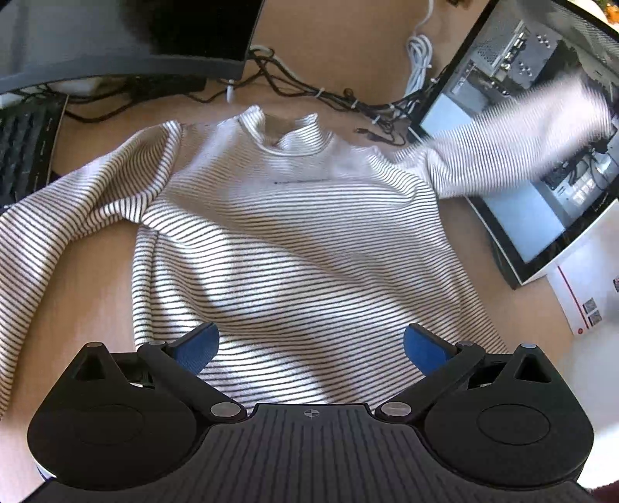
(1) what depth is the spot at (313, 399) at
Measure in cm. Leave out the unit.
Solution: 15.6
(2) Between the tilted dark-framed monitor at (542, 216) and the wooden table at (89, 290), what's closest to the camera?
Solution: wooden table
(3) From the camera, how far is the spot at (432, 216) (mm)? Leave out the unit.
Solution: 305
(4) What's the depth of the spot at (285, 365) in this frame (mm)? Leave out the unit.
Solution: 162
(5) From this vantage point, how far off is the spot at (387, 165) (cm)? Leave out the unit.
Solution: 32.1
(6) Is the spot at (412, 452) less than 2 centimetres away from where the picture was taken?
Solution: no
